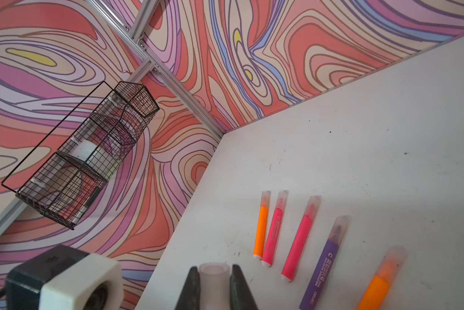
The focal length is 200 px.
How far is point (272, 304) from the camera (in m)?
0.30
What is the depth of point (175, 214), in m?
0.73
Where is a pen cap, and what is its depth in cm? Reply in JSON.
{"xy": [396, 255], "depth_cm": 23.4}
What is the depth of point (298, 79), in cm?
56.7
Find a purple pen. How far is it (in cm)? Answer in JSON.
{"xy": [319, 277], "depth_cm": 27.3}
